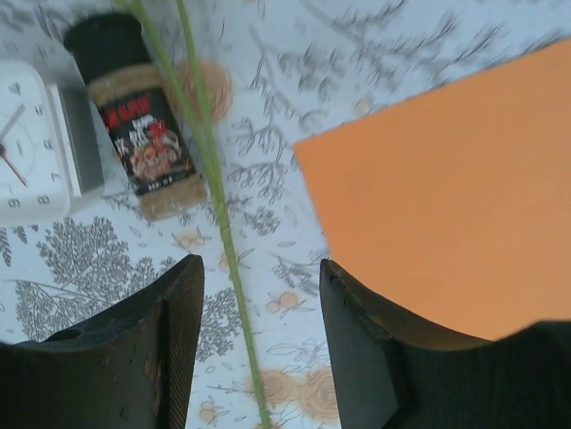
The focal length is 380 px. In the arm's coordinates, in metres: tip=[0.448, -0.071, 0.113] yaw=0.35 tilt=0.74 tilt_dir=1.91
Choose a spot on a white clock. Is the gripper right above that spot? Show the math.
White clock: at (4, 145)
Going straight down, the gripper lands at: (260, 227)
Error right in the image ~ -0.139 m
Error up in the image ~ 0.052 m
Image right, in the arm's axes = (cos(yaw), sin(yaw)) = (cos(0.35), sin(0.35)) = (0.939, 0.343)
Image up, in the arm's axes = (-sin(yaw), cos(yaw)) = (-0.343, 0.939)
Move = error right * image right + error up * image up = -0.139 * (0.939, 0.343) + 0.052 * (-0.343, 0.939) = (-0.148, 0.001) m
New position = tip + move = (0.448, -0.071) + (-0.148, 0.001) = (0.300, -0.070) m
Distance to move = sqrt((-0.148)**2 + 0.001**2) = 0.148 m
Lined up (within 0.02 m)? 0.148 >= 0.02, so no
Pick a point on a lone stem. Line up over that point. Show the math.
Lone stem: at (230, 241)
Going straight down, the gripper lands at: (260, 227)
Error right in the image ~ -0.019 m
Error up in the image ~ -0.009 m
Image right, in the arm's axes = (cos(yaw), sin(yaw)) = (cos(0.35), sin(0.35)) = (0.939, 0.343)
Image up, in the arm's axes = (-sin(yaw), cos(yaw)) = (-0.343, 0.939)
Move = error right * image right + error up * image up = -0.019 * (0.939, 0.343) + (-0.009) * (-0.343, 0.939) = (-0.015, -0.015) m
New position = tip + move = (0.448, -0.071) + (-0.015, -0.015) = (0.433, -0.086) m
Distance to move = sqrt((-0.015)**2 + (-0.015)**2) = 0.021 m
Lined up before the move (within 0.02 m)? 0.021 >= 0.02, so no
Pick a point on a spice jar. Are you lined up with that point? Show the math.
Spice jar: at (136, 115)
Going straight down, the gripper lands at: (260, 227)
Error right in the image ~ -0.063 m
Error up in the image ~ 0.064 m
Image right, in the arm's axes = (cos(yaw), sin(yaw)) = (cos(0.35), sin(0.35)) = (0.939, 0.343)
Image up, in the arm's axes = (-sin(yaw), cos(yaw)) = (-0.343, 0.939)
Move = error right * image right + error up * image up = -0.063 * (0.939, 0.343) + 0.064 * (-0.343, 0.939) = (-0.081, 0.038) m
New position = tip + move = (0.448, -0.071) + (-0.081, 0.038) = (0.367, -0.033) m
Distance to move = sqrt((-0.081)**2 + 0.038**2) = 0.089 m
Lined up (within 0.02 m)? 0.089 >= 0.02, so no
